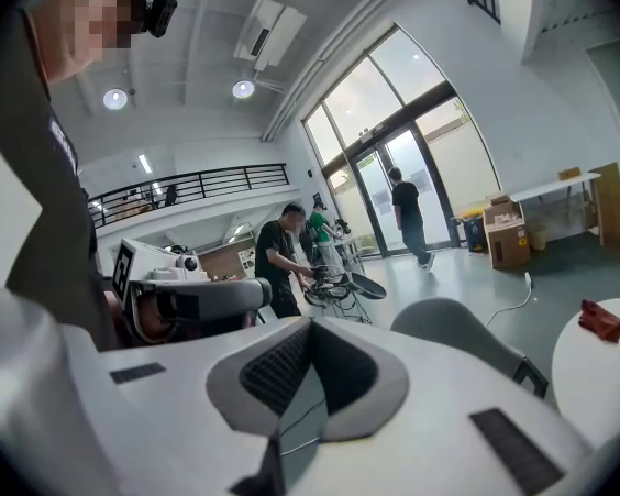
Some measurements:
Between the surface at (428, 304) and the surface at (425, 167), the more distant from the lens is the surface at (425, 167).
The distance separating the surface at (417, 152) and the surface at (172, 206) is roughly 5.20 metres.
The camera is separated from the surface at (417, 152) by 2.43 metres.
In this photo, of the surface at (246, 155) and the surface at (403, 174), the more distant one is the surface at (246, 155).
The surface at (239, 92) is at a depth of 2.75 metres.
